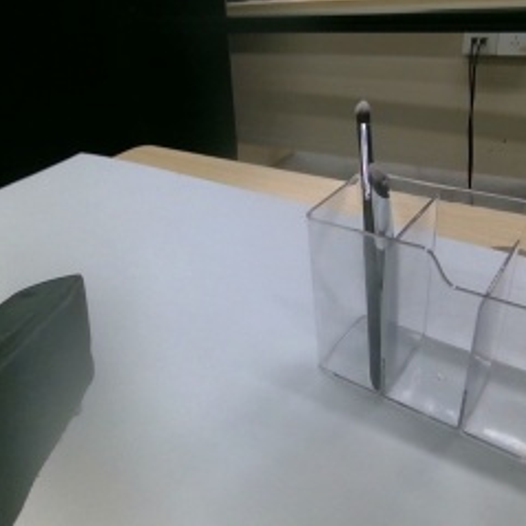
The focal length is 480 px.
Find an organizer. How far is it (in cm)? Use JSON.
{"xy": [476, 251], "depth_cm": 23.8}
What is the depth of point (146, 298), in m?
0.356
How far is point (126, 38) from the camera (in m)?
1.043
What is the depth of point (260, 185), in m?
0.551
